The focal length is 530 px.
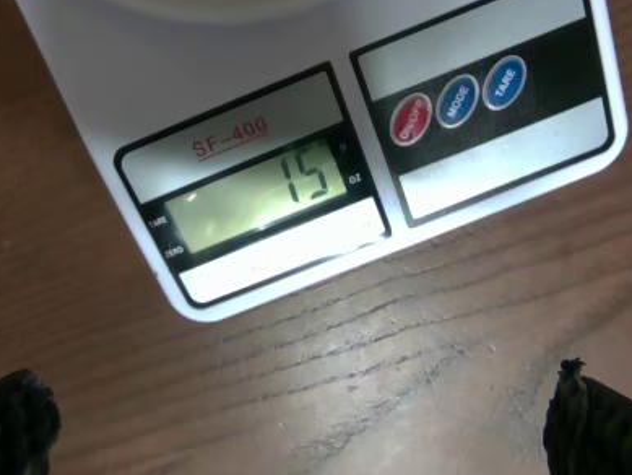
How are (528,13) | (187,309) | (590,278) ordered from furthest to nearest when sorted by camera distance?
(590,278)
(187,309)
(528,13)

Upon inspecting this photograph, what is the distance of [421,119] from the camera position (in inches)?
6.04

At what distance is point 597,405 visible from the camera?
0.286 feet

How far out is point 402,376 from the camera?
19.5 cm

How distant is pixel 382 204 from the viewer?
16.2cm

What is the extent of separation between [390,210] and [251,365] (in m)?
0.076

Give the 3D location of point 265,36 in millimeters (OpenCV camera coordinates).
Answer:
(-14, -55, 142)

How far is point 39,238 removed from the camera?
0.176m

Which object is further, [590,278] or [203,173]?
[590,278]

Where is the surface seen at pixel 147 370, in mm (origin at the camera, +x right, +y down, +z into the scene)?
(-61, 48, 190)

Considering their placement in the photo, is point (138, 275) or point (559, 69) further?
point (138, 275)

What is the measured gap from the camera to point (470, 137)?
0.157 meters

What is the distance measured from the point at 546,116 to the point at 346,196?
6.3 centimetres

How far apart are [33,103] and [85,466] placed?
0.437 feet

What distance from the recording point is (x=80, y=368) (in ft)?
0.618

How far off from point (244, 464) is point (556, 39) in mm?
178

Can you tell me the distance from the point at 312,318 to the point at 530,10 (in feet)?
0.386

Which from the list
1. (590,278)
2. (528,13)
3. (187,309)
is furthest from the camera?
(590,278)

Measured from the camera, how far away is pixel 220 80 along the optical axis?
5.70 inches

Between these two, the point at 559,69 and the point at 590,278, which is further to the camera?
the point at 590,278

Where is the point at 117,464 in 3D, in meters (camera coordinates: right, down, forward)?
(-0.075, 0.085, 0.198)

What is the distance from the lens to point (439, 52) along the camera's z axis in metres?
0.147

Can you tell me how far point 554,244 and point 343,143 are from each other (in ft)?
0.283
